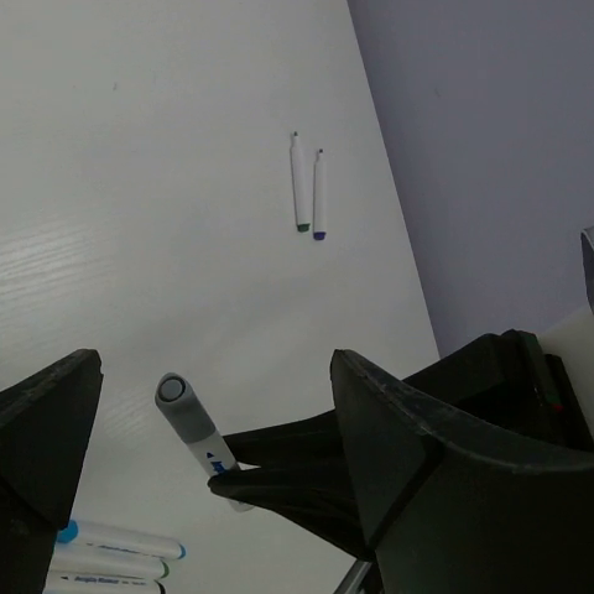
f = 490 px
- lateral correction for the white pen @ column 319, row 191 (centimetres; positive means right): 10.4
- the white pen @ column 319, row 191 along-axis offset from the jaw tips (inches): 14.1
